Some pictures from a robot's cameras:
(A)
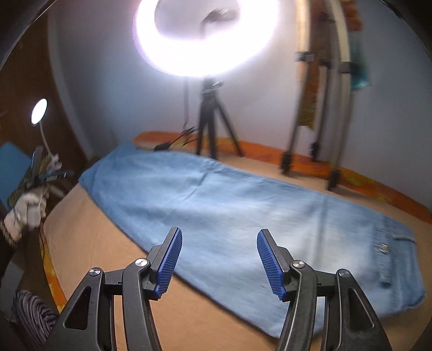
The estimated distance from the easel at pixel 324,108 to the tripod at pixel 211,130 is two hundred sixty-six millimetres.
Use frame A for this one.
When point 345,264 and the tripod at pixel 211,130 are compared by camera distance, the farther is the tripod at pixel 211,130.
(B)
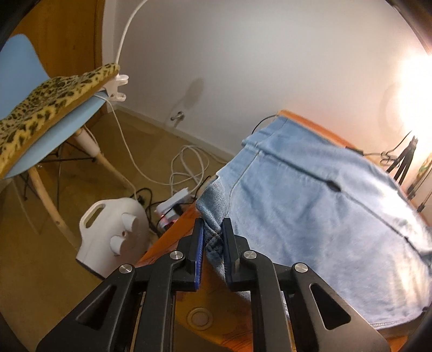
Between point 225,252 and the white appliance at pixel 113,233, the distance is two hundred seventy-four millimetres.
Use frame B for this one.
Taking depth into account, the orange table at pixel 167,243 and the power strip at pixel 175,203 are three hundred fifty-three millimetres apart.
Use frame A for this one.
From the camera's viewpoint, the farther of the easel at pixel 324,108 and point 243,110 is point 243,110.
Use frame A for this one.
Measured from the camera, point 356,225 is two hundred eleven millimetres away.
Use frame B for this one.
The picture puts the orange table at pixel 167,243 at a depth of one hundred fifty-one millimetres.
